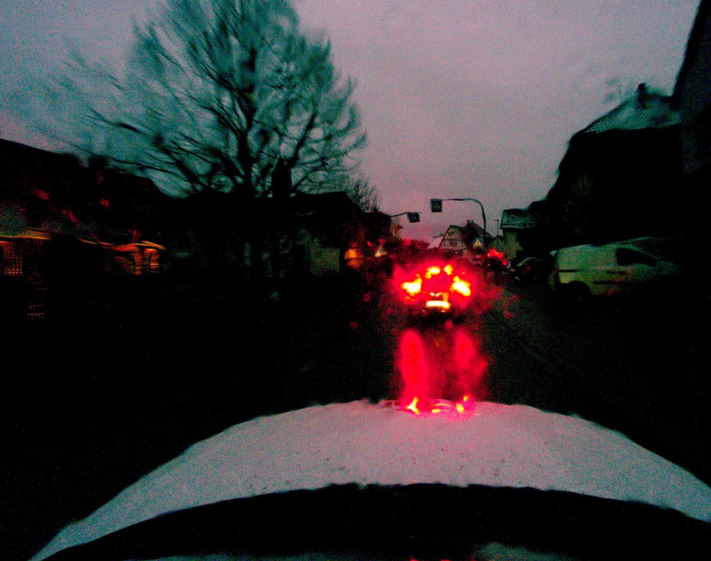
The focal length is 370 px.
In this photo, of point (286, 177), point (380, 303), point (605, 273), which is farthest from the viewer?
point (380, 303)

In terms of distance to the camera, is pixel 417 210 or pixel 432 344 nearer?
pixel 432 344

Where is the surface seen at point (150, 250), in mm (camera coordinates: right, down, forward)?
(-6185, -929, 12322)

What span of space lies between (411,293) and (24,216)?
84.1 ft

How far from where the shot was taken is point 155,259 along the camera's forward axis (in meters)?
12.5

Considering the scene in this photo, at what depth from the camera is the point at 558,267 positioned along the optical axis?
10.2 m

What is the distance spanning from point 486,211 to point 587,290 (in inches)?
639

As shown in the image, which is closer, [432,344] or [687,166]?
[432,344]

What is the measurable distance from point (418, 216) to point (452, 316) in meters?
25.8

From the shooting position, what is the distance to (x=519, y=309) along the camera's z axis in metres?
10.2

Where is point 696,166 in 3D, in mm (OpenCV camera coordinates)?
(10687, -3509, 9873)

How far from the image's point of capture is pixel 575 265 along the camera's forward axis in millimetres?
10281

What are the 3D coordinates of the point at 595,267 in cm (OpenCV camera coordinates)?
(726, -36, 1007)

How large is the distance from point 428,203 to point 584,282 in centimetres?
1756

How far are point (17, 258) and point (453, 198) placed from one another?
77.2ft

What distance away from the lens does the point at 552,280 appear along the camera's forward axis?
10775 millimetres

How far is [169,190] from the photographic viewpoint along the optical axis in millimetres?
11753

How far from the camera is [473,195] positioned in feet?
84.3

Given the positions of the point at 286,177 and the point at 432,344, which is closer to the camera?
the point at 432,344

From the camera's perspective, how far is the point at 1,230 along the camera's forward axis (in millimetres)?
8769

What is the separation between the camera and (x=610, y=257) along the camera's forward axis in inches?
391

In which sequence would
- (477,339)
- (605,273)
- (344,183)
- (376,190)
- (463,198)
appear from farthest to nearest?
(376,190)
(463,198)
(344,183)
(605,273)
(477,339)

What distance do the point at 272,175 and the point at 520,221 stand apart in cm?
4437
